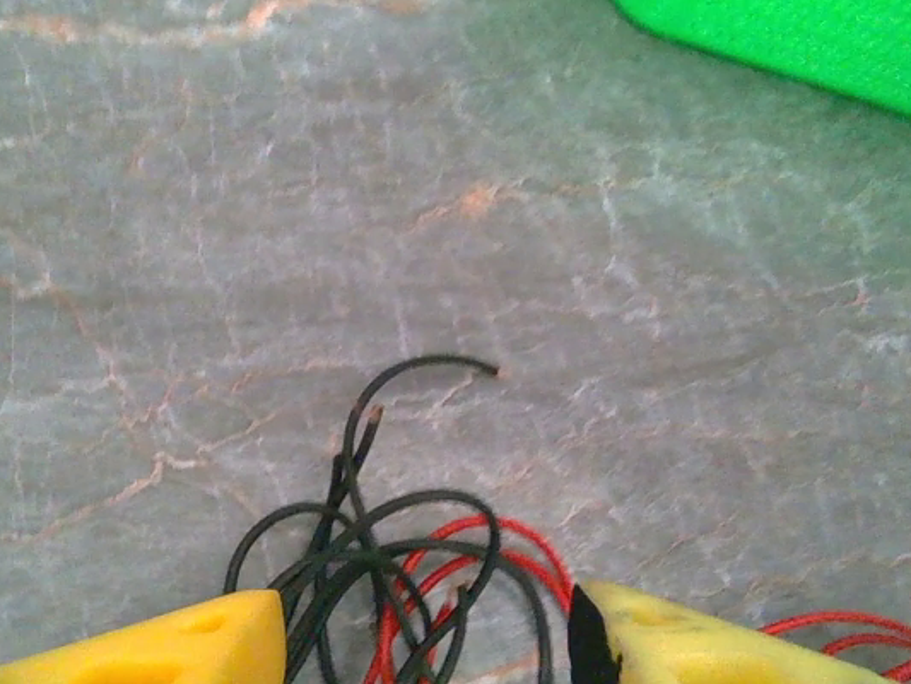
the green basket seen at (865,28) gripper-relative location ... Right by 0.198 m, then up by 0.080 m, then forward by 0.273 m
